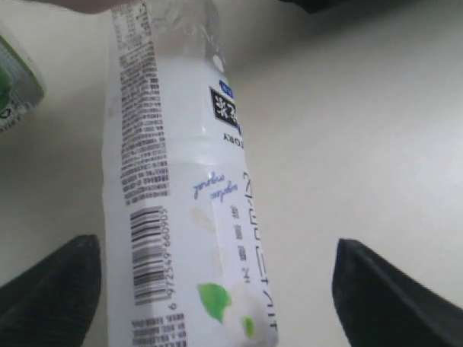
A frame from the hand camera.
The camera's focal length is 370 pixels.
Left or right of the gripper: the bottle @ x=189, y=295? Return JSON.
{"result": "left"}
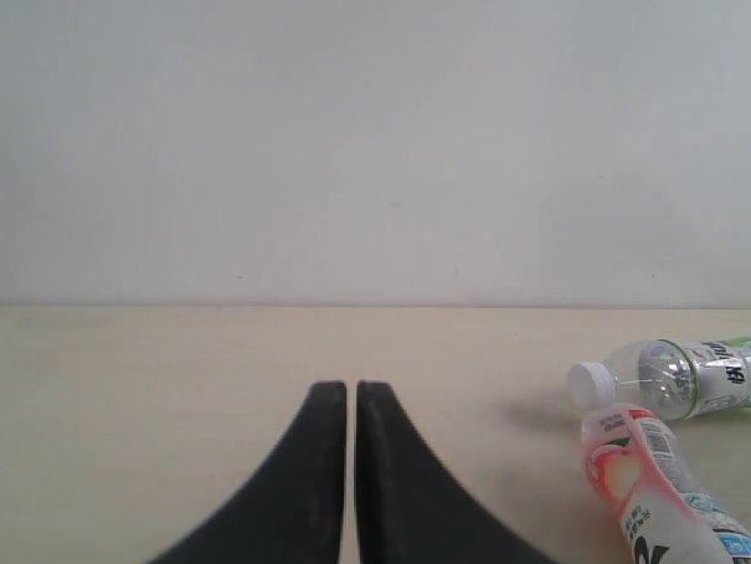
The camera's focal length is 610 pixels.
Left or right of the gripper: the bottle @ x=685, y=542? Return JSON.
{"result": "right"}
